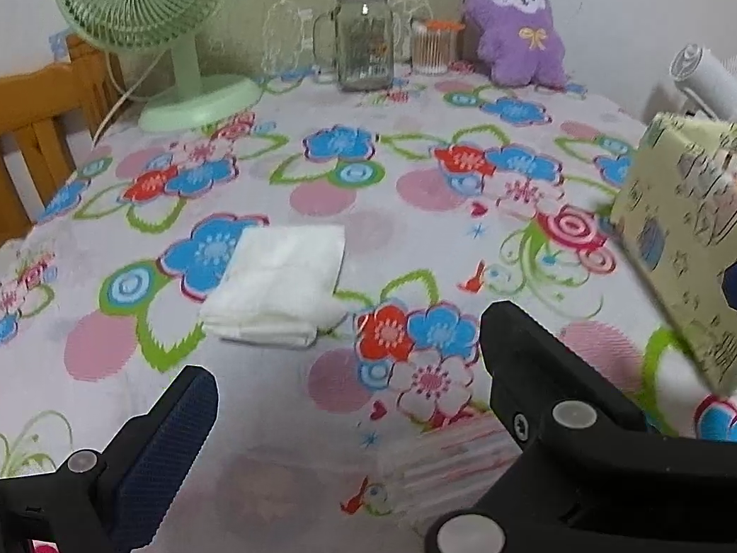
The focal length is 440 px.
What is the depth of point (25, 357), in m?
0.21
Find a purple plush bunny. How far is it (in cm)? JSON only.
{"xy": [520, 45], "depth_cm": 53.7}
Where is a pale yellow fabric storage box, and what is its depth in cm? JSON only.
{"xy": [685, 224], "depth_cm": 20.8}
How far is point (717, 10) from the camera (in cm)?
66.7
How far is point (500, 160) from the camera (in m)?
0.39
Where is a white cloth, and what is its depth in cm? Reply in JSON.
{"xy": [276, 291], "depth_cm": 22.1}
